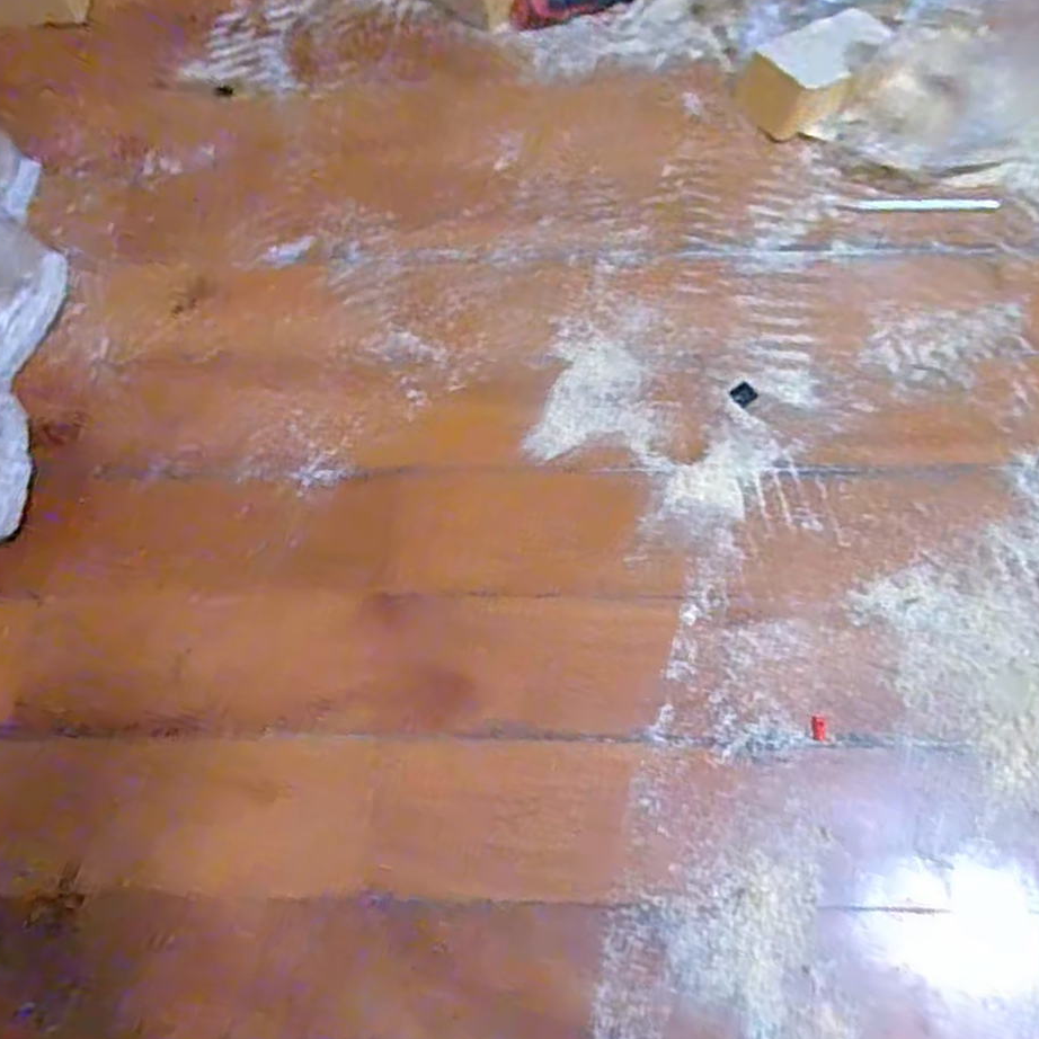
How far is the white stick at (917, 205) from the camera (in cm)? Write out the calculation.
Edge pixels: (852, 205), (1000, 205)
True size ≈ 11.5 cm
Size in the image = 1000 - 852 = 148 px
Focal length ≈ 840 px
Distance = focal length * true size / size in the image = 840 * 11.5 / 148 = 65.3 cm
